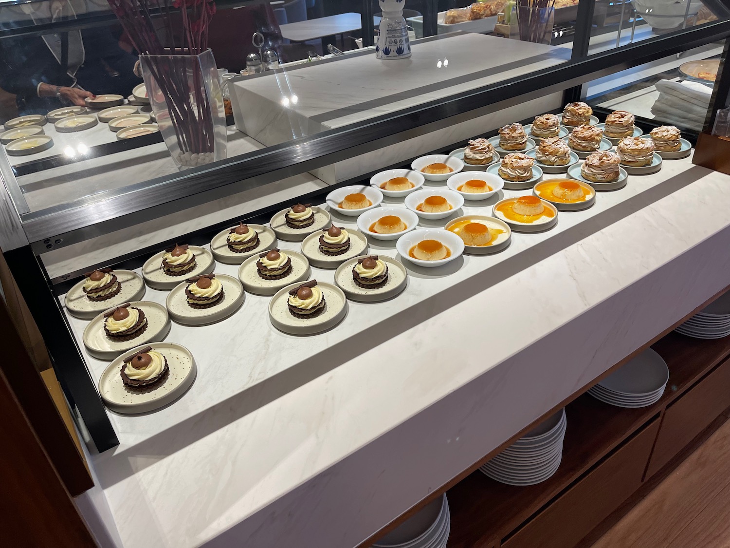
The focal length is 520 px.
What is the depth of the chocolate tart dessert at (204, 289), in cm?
124.5
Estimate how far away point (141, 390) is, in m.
1.05
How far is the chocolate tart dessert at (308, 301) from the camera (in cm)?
120.7
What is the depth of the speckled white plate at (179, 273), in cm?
138.0
